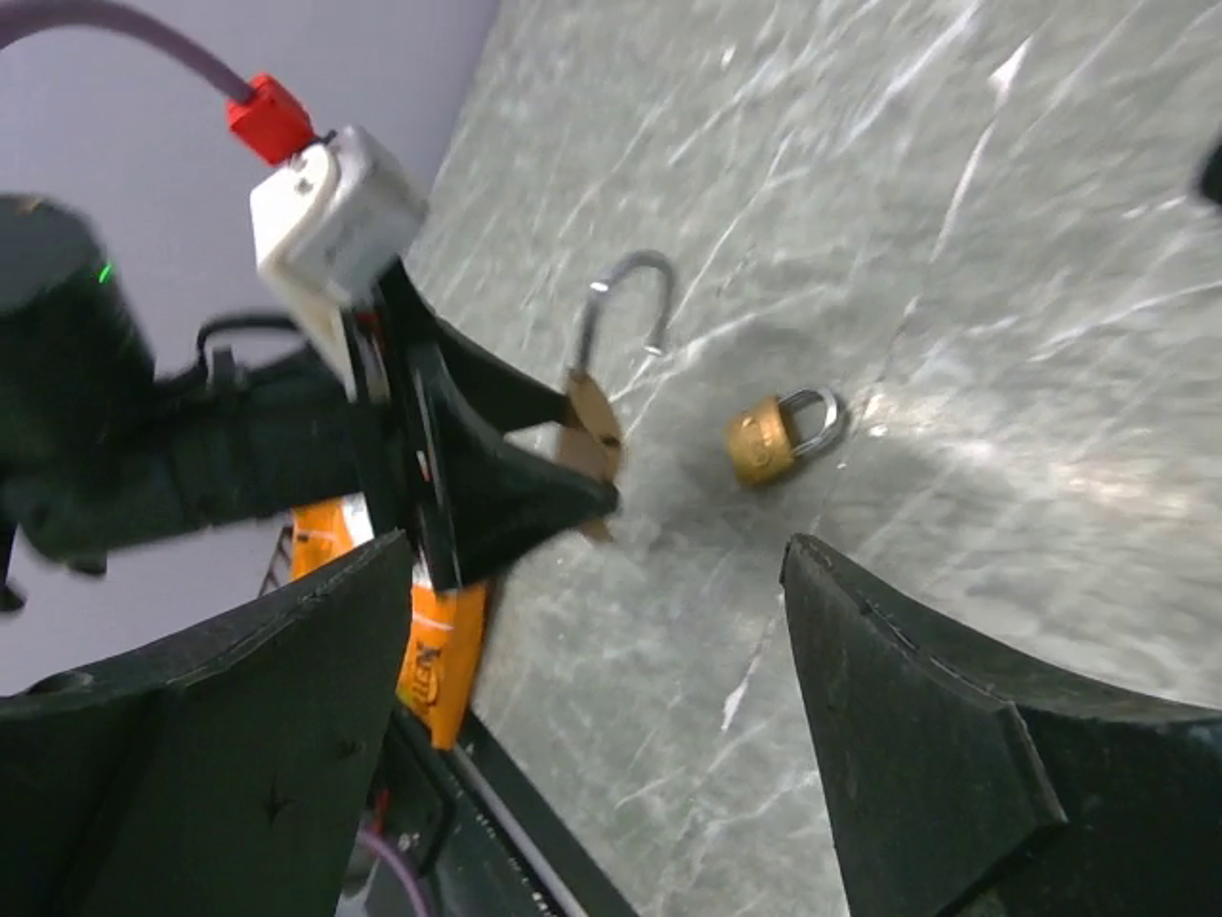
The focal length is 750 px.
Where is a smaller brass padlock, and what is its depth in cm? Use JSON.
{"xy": [760, 447], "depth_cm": 35.0}
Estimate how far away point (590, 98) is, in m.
0.536
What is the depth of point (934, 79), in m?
0.340
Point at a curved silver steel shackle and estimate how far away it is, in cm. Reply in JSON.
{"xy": [638, 258], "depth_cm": 45.8}
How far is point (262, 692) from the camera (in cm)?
8.8
